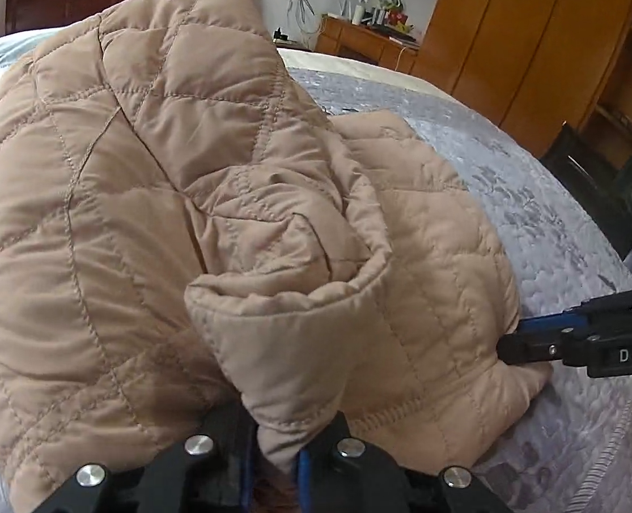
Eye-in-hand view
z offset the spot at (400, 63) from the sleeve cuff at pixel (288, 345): 1935 mm
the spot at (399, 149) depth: 233 mm
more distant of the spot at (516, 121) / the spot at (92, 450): the spot at (516, 121)
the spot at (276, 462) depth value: 76 mm
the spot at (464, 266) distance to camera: 169 mm
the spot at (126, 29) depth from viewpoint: 134 mm
